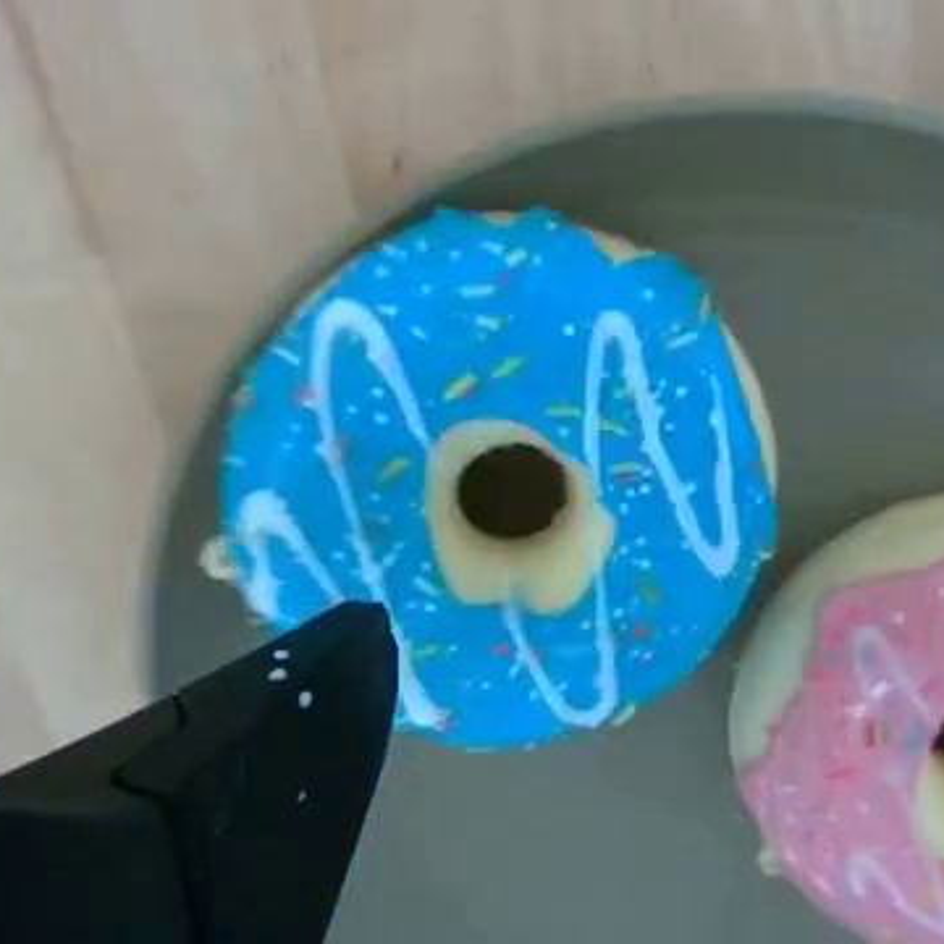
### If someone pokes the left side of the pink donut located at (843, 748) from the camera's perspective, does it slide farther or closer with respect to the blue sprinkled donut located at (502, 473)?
Farther

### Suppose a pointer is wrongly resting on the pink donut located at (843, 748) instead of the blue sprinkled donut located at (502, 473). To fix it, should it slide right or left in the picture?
Left

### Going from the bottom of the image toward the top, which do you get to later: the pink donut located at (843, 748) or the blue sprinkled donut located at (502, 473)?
The blue sprinkled donut

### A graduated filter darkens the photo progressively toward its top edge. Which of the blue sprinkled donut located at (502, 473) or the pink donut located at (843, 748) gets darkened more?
The blue sprinkled donut

